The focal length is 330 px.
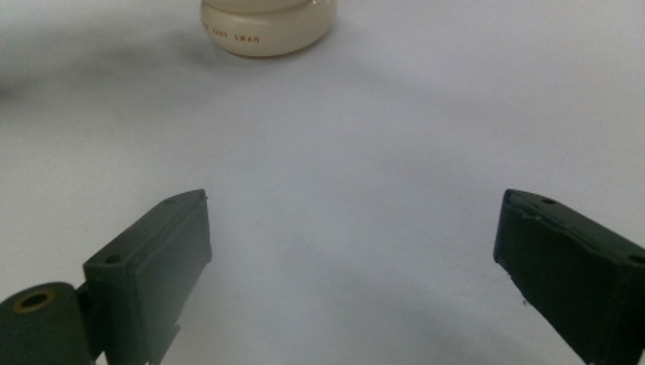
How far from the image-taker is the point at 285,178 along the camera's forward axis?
170 millimetres

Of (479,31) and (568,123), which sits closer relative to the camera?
(568,123)

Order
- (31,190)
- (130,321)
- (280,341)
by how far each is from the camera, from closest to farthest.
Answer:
(130,321)
(280,341)
(31,190)

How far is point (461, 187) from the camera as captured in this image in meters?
0.16

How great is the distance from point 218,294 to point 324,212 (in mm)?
58

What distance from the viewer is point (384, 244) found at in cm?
14.5

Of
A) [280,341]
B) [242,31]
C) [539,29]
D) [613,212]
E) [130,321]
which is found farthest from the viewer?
[539,29]

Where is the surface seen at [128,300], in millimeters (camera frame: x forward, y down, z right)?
(59, 21, -35)

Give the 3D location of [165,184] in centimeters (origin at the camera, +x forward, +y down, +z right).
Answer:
(17.4, 0.1, -8.3)

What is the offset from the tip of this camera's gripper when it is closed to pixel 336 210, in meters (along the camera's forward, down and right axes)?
(0.045, 0.007, -0.002)

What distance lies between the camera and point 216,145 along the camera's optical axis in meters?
0.19

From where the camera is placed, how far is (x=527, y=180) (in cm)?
15.9

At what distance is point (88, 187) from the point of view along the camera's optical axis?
175mm

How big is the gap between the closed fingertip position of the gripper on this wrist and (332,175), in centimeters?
5.8

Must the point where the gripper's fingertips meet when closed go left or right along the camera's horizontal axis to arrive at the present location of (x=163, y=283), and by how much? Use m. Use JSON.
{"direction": "left", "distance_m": 0.042}

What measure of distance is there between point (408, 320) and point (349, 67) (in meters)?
0.17

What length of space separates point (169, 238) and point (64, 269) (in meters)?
0.11

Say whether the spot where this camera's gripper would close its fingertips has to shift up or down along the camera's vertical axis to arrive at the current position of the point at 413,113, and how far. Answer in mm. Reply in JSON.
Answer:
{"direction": "up", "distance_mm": 47}

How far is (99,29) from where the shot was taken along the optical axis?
0.29 m

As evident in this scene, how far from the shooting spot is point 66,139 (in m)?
0.20

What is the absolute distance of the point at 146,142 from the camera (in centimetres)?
19.5

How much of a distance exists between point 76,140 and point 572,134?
28.4 cm

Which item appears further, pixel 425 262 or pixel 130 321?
pixel 425 262

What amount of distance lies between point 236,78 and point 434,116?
0.13m

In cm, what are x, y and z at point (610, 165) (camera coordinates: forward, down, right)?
(16.1, -0.8, 14.2)

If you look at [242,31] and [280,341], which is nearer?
[280,341]

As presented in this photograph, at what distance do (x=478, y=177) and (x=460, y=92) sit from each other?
67mm
